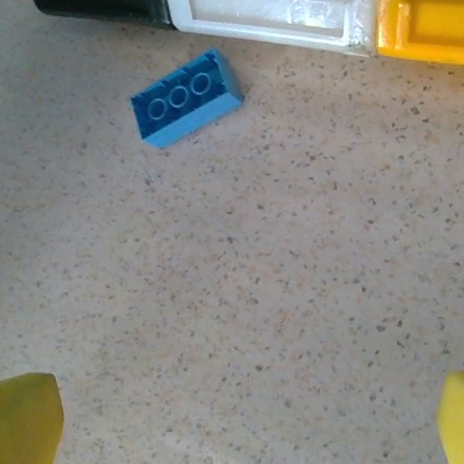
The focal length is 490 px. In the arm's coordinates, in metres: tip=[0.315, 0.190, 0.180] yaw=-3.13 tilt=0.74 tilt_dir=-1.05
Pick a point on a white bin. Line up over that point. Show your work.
White bin: at (252, 5)
Spot straight below the gripper: (384, 338)
Error right in the image ~ -0.050 m
Error up in the image ~ 0.171 m
Image right, in the arm's axes = (cos(yaw), sin(yaw)) = (cos(-3.13), sin(-3.13)) = (-1.000, -0.012)
Image up, in the arm's axes = (-sin(yaw), cos(yaw)) = (0.012, -1.000)
Move = error right * image right + error up * image up = -0.050 * (-1.000, -0.012) + 0.171 * (0.012, -1.000) = (0.052, -0.170) m
Target = tip + move = (0.315, 0.190) + (0.052, -0.170) = (0.367, 0.020) m
Length of the move = sqrt(0.052**2 + (-0.170)**2) = 0.178 m
Already lined up (within 0.02 m)? 0.178 >= 0.02, so no
